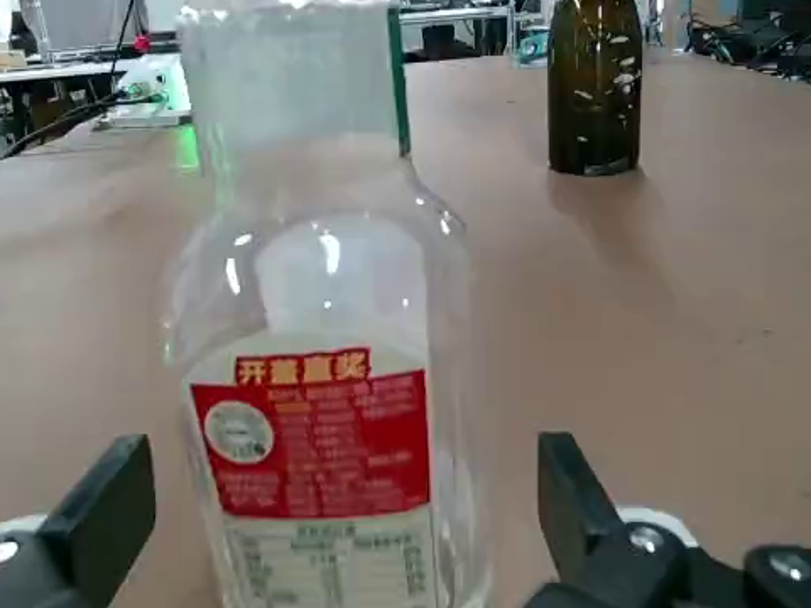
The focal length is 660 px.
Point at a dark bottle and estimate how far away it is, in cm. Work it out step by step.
Location: (593, 61)
Edge pixels: (558, 4), (634, 4)
Span in pixels = 634 - 558 = 76 px
Physical span ≈ 6.7 cm
Depth = focal length * physical span / span in pixels = 660 * 6.7 / 76 = 58.2 cm
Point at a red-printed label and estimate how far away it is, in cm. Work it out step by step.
Location: (311, 439)
Edge pixels: (206, 440), (427, 428)
Span in pixels = sqrt((427 - 206)^2 + (440 - 428)^2) = 221 px
Physical span ≈ 3.9 cm
Depth = focal length * physical span / span in pixels = 660 * 3.9 / 221 = 11.6 cm
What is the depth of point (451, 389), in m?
0.128
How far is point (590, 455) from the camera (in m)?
0.253
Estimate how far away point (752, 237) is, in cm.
44.2
